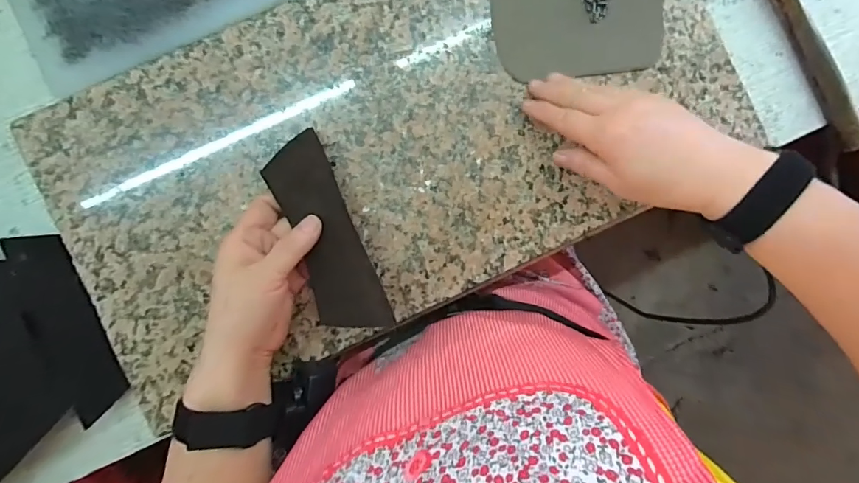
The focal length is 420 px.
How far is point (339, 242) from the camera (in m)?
0.330
